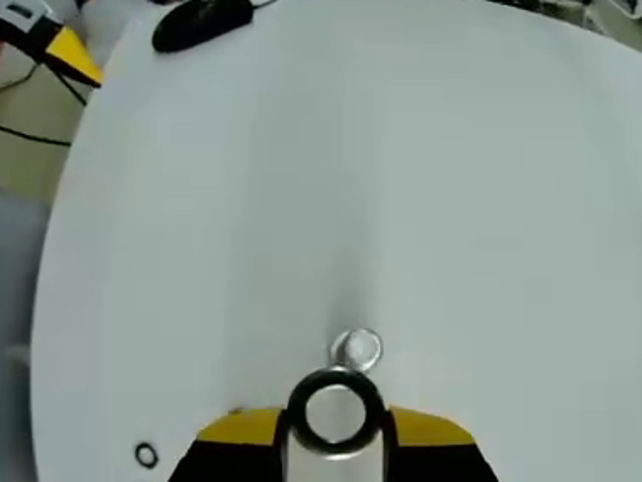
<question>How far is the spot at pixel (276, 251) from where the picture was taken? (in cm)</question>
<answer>23.4</answer>
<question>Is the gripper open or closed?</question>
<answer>Closed around an object</answer>
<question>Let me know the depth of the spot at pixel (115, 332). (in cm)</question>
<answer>21.5</answer>
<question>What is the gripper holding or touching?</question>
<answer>A round object with a black ring</answer>
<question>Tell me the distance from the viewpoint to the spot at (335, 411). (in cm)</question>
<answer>19.9</answer>
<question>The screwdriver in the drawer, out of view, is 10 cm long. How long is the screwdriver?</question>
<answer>The screwdriver is 10 cm long.</answer>
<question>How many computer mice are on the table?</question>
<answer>There is one computer mouse.</answer>
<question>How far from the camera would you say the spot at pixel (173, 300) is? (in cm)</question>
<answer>22.3</answer>
